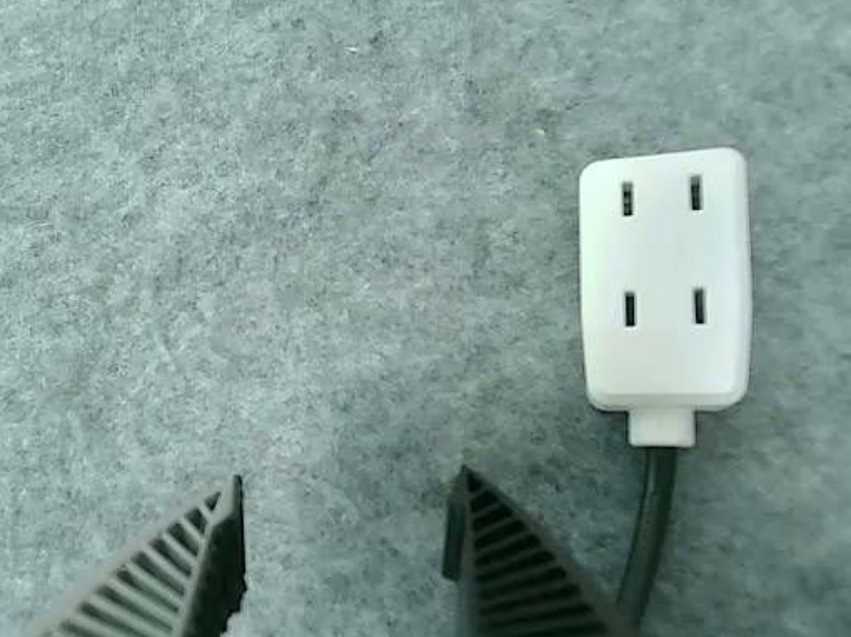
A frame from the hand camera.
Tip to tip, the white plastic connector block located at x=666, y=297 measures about 0.06 m.
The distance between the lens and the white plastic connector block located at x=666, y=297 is 0.14 m.
